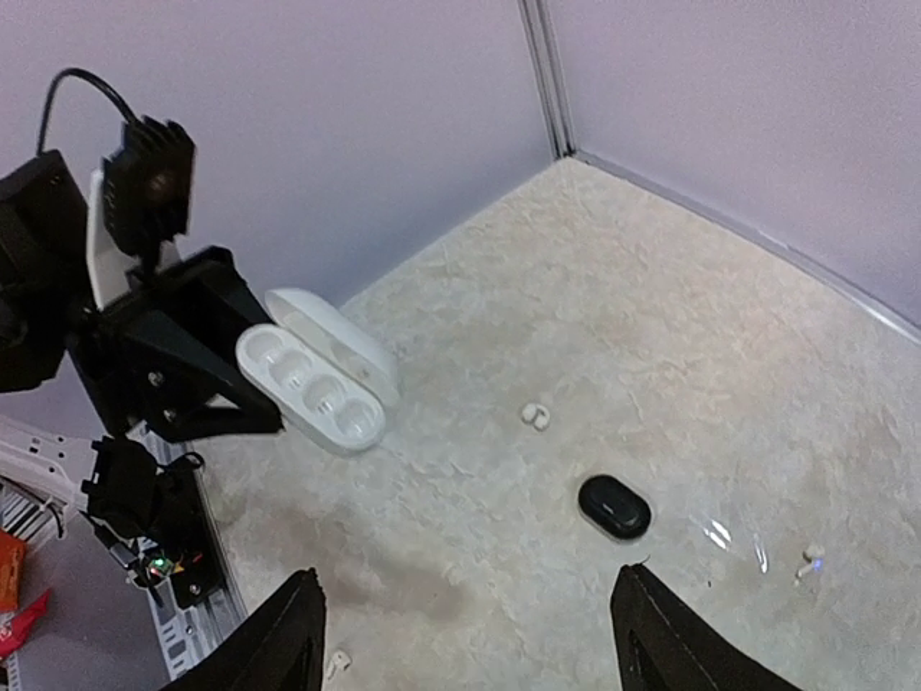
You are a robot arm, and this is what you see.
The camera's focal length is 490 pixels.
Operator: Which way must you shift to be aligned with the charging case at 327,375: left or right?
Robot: left
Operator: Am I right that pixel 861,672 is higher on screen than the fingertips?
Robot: no
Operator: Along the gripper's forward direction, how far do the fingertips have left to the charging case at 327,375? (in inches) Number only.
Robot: 3.5
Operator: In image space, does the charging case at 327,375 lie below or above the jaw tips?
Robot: above
